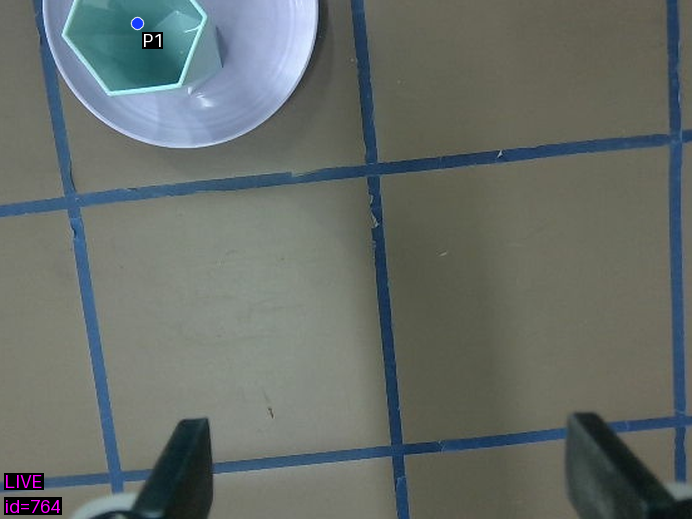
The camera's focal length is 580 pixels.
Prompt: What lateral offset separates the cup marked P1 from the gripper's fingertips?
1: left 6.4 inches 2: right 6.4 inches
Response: 1

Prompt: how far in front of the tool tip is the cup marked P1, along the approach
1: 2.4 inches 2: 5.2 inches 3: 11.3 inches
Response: 3

